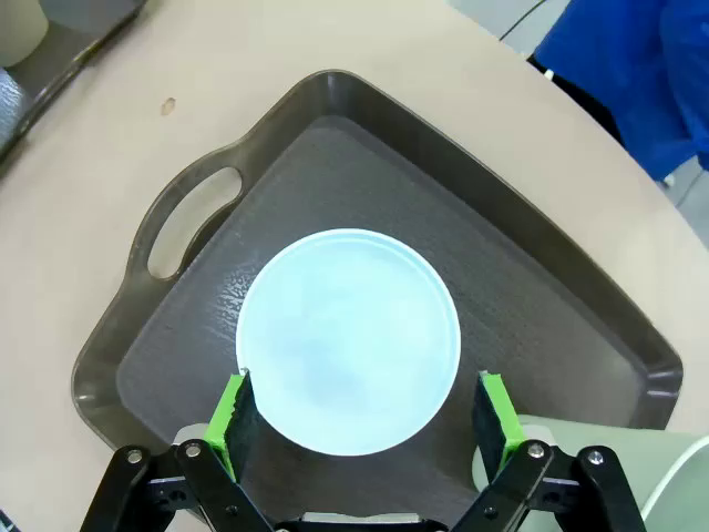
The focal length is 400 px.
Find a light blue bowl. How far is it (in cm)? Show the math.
Location: (350, 338)
Edges: (303, 239), (396, 445)
Span in the image = √((396 − 303)² + (445 − 239)²) = 226 px
Actual span ≈ 11.3 cm
Depth = focal length × actual span / span in the image = 400 × 11.3 / 226 = 20.0 cm
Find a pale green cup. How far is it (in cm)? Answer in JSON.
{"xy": [639, 457], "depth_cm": 11.7}
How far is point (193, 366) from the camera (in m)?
0.232
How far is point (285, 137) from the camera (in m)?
0.258
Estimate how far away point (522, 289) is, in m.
0.268
